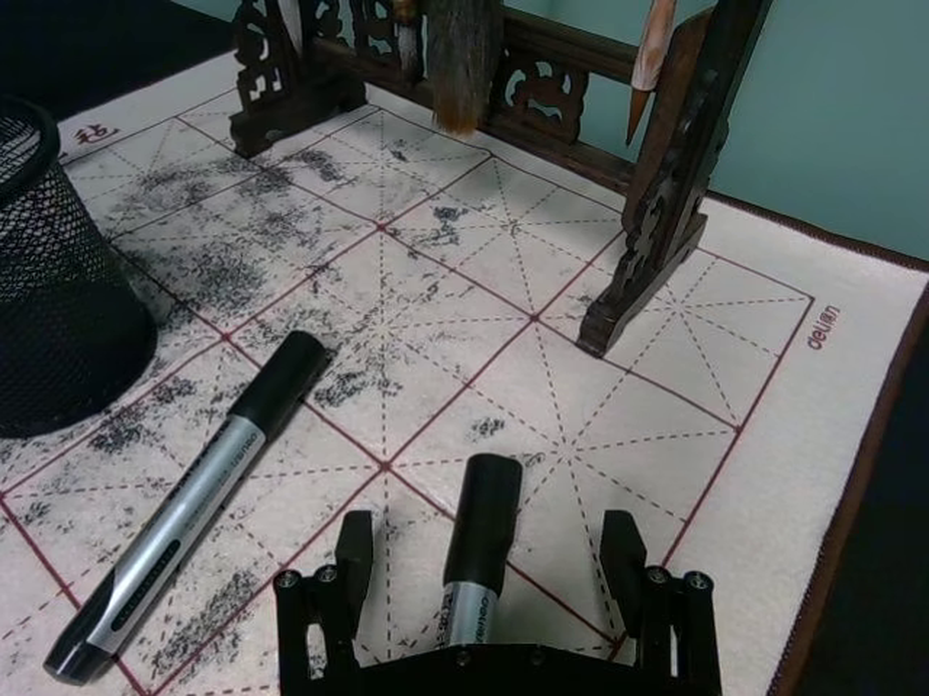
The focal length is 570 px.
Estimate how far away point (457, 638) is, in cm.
16.5
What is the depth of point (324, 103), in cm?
37.4
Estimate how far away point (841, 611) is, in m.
0.18
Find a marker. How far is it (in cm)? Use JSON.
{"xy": [95, 634], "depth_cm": 16.6}
